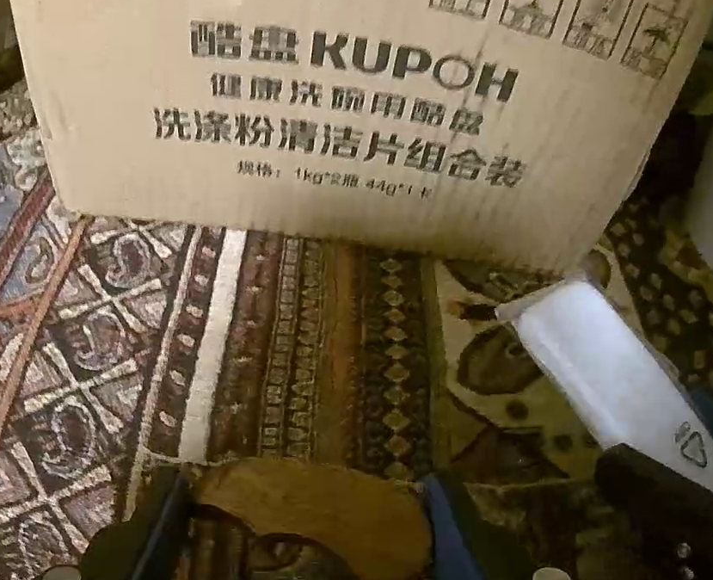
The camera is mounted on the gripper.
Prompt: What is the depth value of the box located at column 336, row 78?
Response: 15.8 cm.

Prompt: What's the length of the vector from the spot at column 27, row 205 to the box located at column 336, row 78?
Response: 15.8 cm.

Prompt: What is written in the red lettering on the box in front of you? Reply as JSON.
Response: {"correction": "The lettering on the box is black, not red.", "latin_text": "KUPOH"}

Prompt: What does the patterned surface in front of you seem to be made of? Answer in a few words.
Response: Woven fabric, like a rug

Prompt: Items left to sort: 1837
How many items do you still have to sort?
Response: I still have 1837 items left to sort.

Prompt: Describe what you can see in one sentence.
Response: A cardboard box printed with Chinese text stands on a colourful patterned rug, with a white plastic-wrapped item to the right and a curved brown piece at the bottom between dark gripper-like parts.

